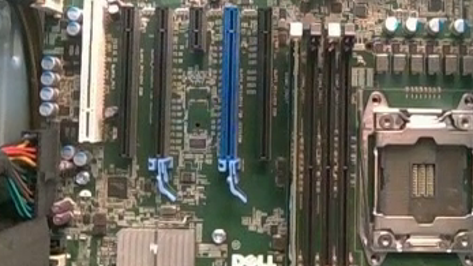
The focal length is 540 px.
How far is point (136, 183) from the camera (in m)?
0.324
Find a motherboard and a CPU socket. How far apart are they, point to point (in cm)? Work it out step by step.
Motherboard: at (284, 111), depth ≈ 32.6 cm
CPU socket: at (423, 184), depth ≈ 32.1 cm
Offset across the image ≈ 9.4 cm
Depth offset = 32.6 - 32.1 = 0.5 cm
Total distance = √(offset across the image² + depth offset²) = √(9.4² + 0.5²) = 9.4 cm
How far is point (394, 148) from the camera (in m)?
0.322
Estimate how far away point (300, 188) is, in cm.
32.1
